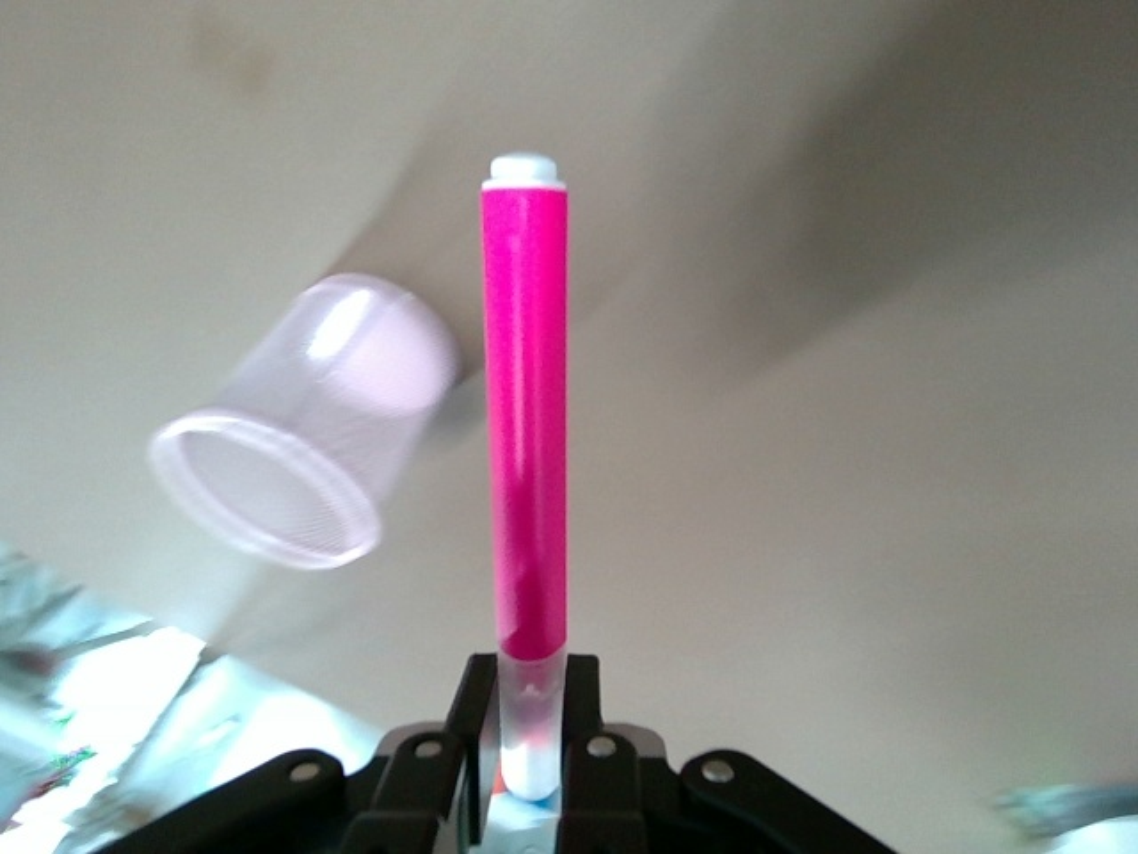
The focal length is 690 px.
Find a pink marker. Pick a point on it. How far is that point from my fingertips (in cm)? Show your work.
Where the fingertips would meet: pixel (531, 695), depth ~ 16.4 cm
Pink marker: pixel (523, 194), depth ~ 9.8 cm
Forward = object depth - fingertip depth = 9.8 - 16.4 = -6.6 cm
Right of the fingertips ~ 0.3 cm
Down from the fingertips ~ -9.7 cm
Distance = sqrt(forward**2 + right**2 + down**2) = sqrt((-6.6)**2 + 0.3**2 + (-9.7)**2) = 11.7 cm
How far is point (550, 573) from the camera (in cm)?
12.8
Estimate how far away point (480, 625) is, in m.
0.52
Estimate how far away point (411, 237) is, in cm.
28.4
